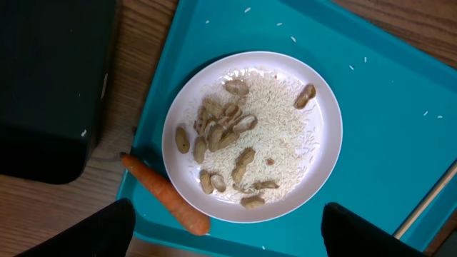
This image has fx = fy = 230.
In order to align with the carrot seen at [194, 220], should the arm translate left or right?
left
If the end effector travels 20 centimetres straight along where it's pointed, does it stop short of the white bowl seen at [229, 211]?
nope
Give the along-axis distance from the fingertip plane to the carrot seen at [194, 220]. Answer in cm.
~10.7 centimetres
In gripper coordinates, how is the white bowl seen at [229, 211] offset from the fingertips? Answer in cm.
0.1 centimetres right; 12.8 centimetres down; 12.5 centimetres forward
